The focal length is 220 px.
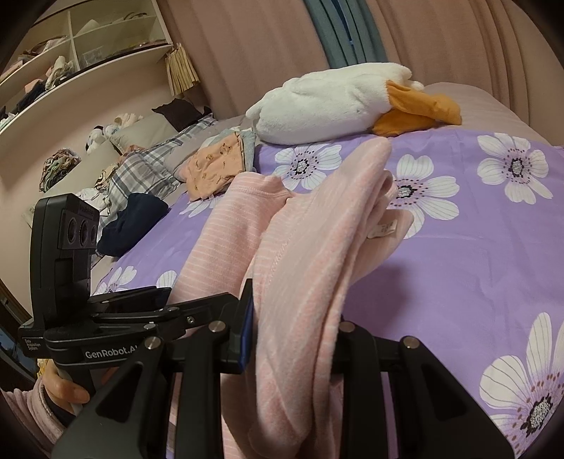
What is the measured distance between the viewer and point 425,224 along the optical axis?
0.959ft

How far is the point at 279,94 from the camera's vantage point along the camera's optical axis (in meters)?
0.532

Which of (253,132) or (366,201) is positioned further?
(253,132)

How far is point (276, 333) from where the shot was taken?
0.085 m

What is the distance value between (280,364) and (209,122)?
60.92 inches

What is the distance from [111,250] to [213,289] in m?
0.702

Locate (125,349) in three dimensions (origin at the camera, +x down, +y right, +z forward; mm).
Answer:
(60, -80, 76)

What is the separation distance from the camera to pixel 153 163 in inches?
39.10

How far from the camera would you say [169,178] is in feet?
3.272

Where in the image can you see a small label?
(382, 226)

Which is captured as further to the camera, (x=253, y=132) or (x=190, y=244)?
(x=253, y=132)

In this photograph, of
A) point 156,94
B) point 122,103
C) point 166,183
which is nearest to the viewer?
point 166,183

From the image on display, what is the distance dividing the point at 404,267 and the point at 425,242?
0.059 meters

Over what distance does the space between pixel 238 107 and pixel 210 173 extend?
3.419ft

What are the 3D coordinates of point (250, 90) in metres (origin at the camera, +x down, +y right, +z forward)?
(-0.991, -0.228, 1.286)

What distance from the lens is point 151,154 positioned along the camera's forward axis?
3.356 ft

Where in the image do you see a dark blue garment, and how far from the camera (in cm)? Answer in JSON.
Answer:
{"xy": [134, 226], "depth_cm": 65.5}

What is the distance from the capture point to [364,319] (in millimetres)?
223

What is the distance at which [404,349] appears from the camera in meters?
0.064
